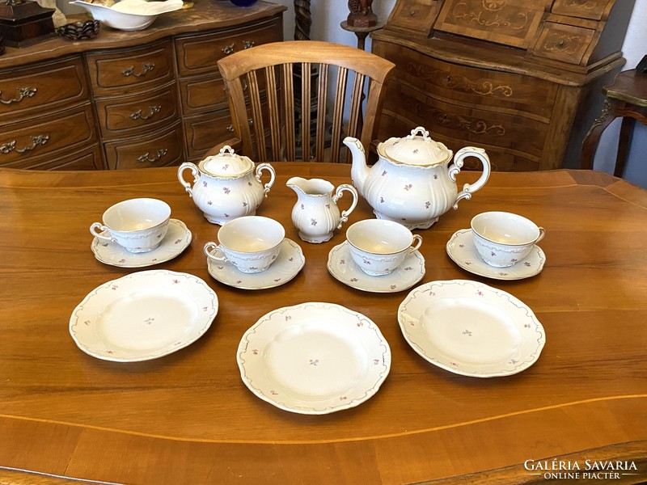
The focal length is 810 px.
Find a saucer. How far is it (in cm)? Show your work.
Location: (150, 257)
Edge pixels: (97, 259), (190, 239)
Size in the image = √((190 − 97)² + (259 − 239)²) = 95 px
True size ≈ 14.9 cm
Distance = focal length × true size / size in the image = 810 × 14.9 / 95 = 127.0 cm
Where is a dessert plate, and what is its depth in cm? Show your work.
Location: (313, 359)
Edge pixels: (237, 356), (389, 359)
Size in the image = √((389 − 237)² + (359 − 356)²) = 152 px
True size ≈ 20.3 cm
Distance = focal length × true size / size in the image = 810 × 20.3 / 152 = 108.2 cm
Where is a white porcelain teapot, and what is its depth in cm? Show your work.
Location: (413, 178)
Edge pixels: (352, 178), (488, 178)
Size in the image = 488 − 352 = 136 px
True size ≈ 22.0 cm
Distance = focal length × true size / size in the image = 810 × 22.0 / 136 = 131.0 cm
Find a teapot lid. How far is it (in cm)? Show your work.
Location: (417, 149)
Edge pixels: (386, 147), (451, 152)
Size in the image = √((451 − 386)² + (152 − 147)²) = 65 px
True size ≈ 10.5 cm
Distance = focal length × true size / size in the image = 810 × 10.5 / 65 = 130.8 cm
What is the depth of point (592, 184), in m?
1.517
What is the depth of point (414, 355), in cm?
109.6
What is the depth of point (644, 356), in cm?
110.3
